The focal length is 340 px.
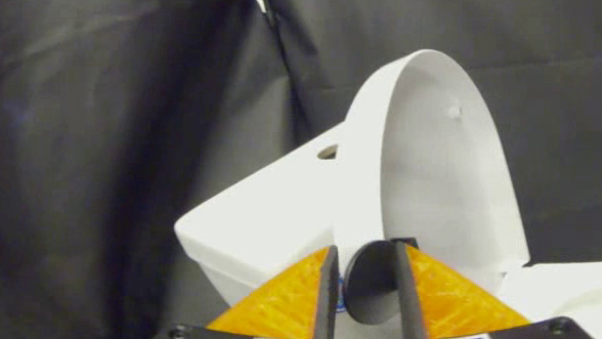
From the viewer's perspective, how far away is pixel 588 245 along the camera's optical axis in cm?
55.6

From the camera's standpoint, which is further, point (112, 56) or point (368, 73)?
point (368, 73)

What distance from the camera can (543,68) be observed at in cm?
44.6

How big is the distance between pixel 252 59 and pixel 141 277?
41.1 cm

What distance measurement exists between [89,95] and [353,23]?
1.453 feet

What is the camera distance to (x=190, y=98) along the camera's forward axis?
43.6cm

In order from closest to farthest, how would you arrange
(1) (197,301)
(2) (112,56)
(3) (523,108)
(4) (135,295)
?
(2) (112,56), (4) (135,295), (1) (197,301), (3) (523,108)

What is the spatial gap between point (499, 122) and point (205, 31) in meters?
0.524

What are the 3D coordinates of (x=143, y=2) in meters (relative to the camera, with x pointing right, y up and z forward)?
(-0.209, 0.219, 0.334)

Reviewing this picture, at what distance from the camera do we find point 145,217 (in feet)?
1.261

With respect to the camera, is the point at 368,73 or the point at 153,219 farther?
the point at 368,73

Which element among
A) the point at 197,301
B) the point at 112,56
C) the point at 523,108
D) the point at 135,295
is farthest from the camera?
the point at 523,108

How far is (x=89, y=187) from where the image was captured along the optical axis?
313 millimetres

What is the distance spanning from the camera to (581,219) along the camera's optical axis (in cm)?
53.7

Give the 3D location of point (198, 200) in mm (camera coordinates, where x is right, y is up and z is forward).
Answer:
(-144, -52, 454)

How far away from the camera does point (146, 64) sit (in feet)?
1.183

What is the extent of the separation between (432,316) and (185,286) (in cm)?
41.0

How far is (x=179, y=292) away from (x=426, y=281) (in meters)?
0.400

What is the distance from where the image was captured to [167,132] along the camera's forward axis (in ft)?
1.338

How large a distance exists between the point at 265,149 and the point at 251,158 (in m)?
0.033

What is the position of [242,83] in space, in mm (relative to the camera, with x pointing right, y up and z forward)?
(-97, 152, 512)

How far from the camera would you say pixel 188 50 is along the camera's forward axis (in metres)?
0.415

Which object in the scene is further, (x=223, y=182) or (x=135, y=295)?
(x=223, y=182)
